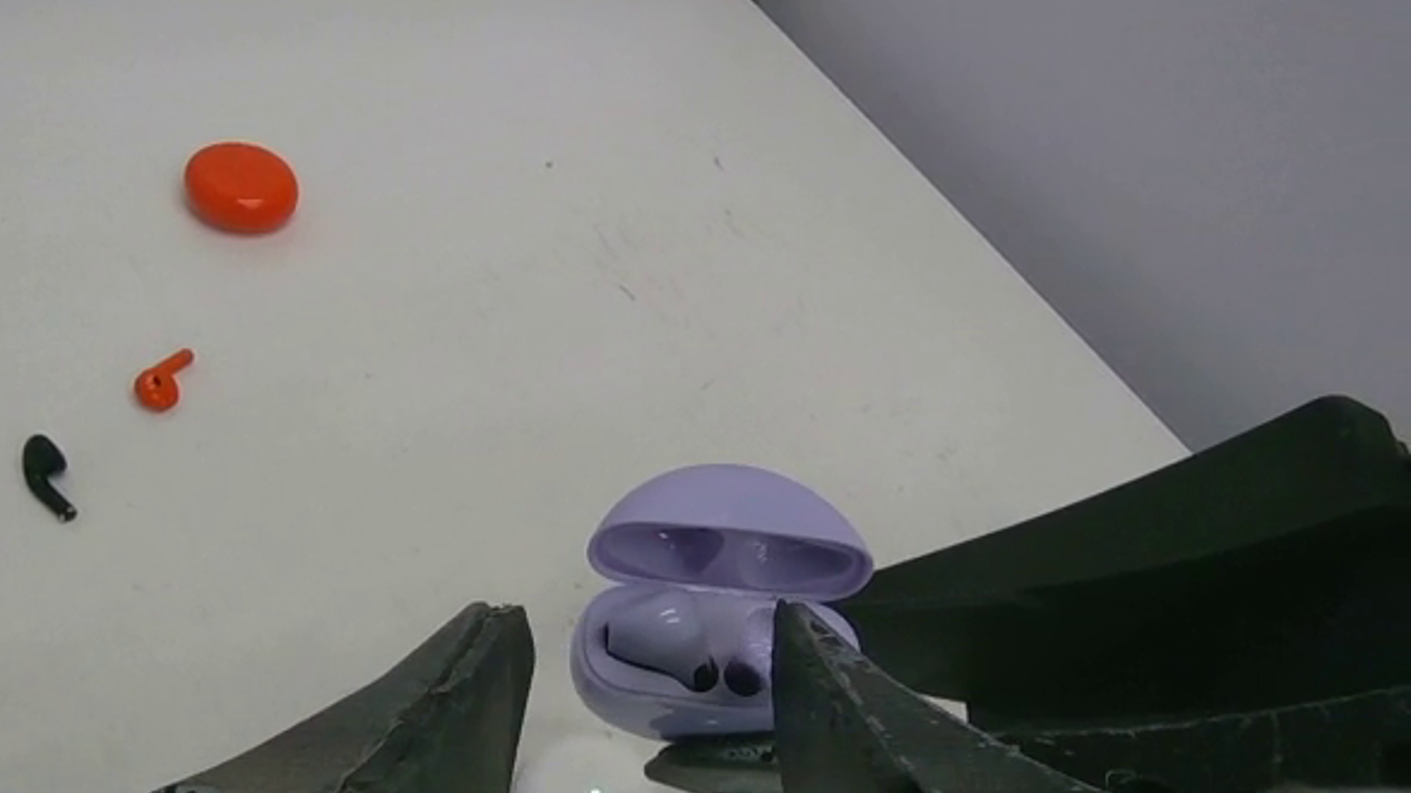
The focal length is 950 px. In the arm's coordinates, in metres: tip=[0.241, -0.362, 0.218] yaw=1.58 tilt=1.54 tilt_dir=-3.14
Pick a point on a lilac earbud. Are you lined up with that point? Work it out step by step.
Lilac earbud: pixel (655, 633)
Spot straight below the gripper: (606, 680)
Gap right in the picture: about 0.005 m
Gap up in the picture: about 0.004 m
Picture right, in the arm's axes = (cos(yaw), sin(yaw)) = (cos(1.58), sin(1.58)) = (-0.009, 1.000)
Picture up, in the arm's axes = (-sin(yaw), cos(yaw)) = (-1.000, -0.009)
Move = gap right * picture right + gap up * picture up = 0.005 * (-0.009, 1.000) + 0.004 * (-1.000, -0.009) = (-0.004, 0.005) m
Target = tip + move = (0.241, -0.362) + (-0.004, 0.005) = (0.237, -0.357) m
Distance to move = sqrt((-0.004)^2 + 0.005^2) = 0.006 m
Lined up (within 0.02 m)? 0.006 < 0.02, so yes
